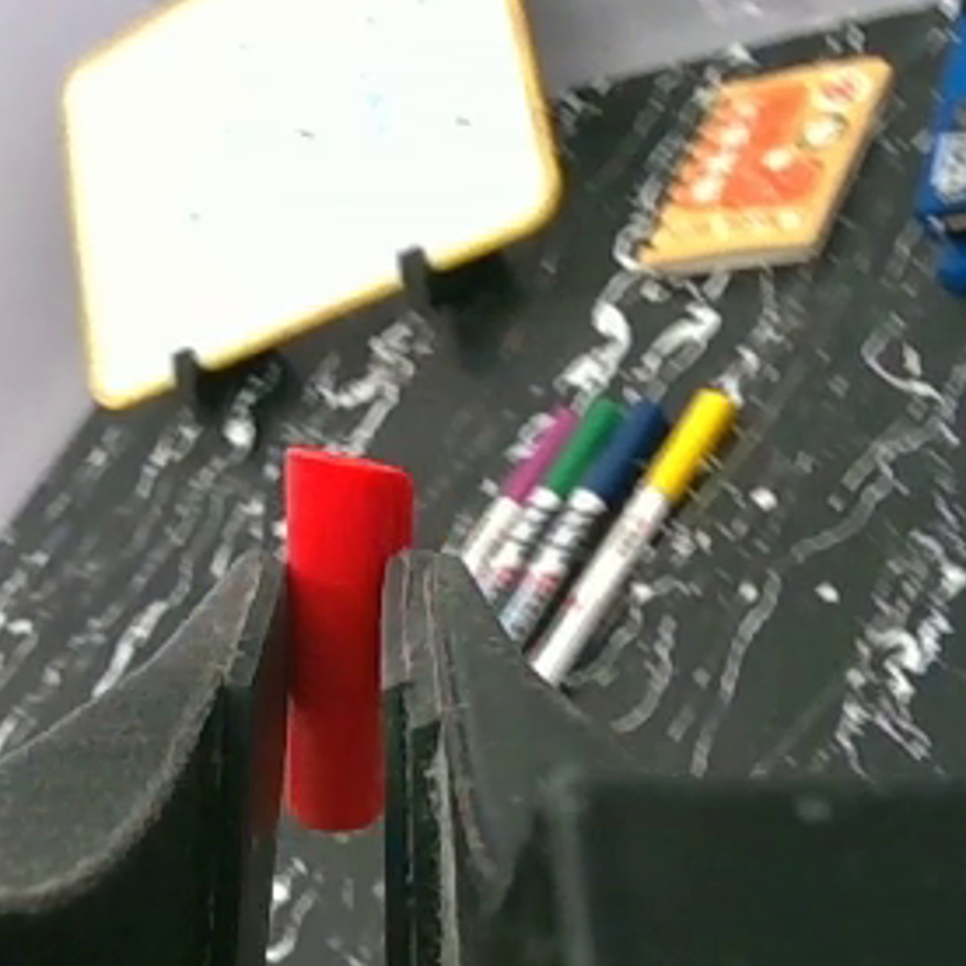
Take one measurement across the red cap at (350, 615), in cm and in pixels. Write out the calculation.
Real span ≈ 3.7 cm
Endpoints: (350, 460), (350, 831)
Span in pixels = 831 - 460 = 371 px
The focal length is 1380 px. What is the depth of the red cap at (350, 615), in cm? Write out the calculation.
Depth = focal length × real span / span in pixels = 1380 × 3.7 / 371 = 13.8 cm
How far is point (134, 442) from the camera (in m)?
0.768
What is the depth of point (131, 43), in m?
0.771
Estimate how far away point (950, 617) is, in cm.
36.8
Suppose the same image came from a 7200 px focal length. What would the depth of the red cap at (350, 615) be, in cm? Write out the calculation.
Depth = focal length × real span / span in pixels = 7200 × 3.7 / 371 = 71.8 cm
